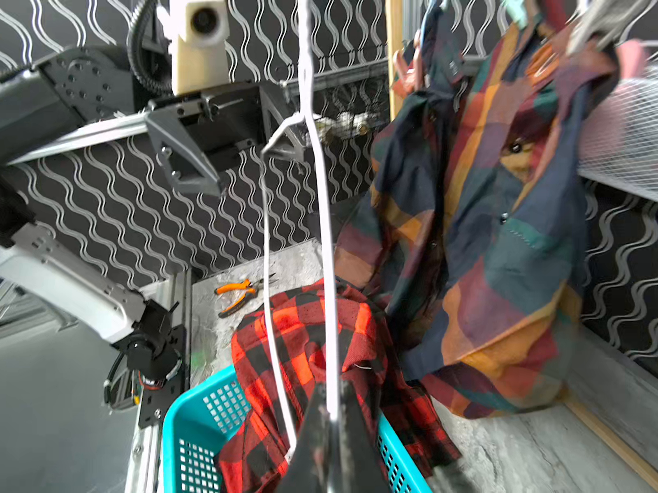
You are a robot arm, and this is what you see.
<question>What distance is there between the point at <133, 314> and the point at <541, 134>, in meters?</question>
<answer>I get 0.599 meters.</answer>
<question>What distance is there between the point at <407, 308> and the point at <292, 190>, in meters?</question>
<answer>I get 0.483 meters.</answer>
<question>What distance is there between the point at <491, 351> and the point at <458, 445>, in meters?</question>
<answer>I get 0.260 meters.</answer>
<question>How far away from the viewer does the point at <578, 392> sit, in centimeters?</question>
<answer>I'd estimate 42.8 centimeters.</answer>
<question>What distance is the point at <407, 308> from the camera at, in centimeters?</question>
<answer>Approximately 47.5 centimeters.</answer>
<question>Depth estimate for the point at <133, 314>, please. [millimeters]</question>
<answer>Somewhere near 471 millimeters.</answer>
